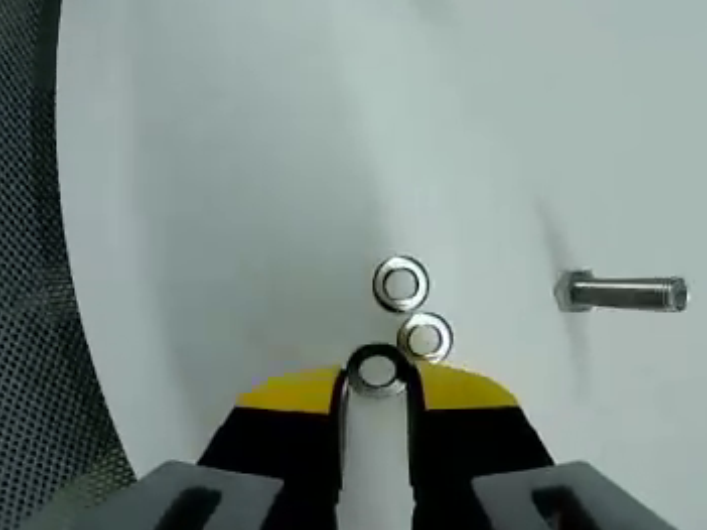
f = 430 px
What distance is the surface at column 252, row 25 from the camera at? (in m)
0.151

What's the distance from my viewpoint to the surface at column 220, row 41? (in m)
0.151

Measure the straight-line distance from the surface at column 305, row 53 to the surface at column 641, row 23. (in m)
0.168

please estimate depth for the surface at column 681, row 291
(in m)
0.088

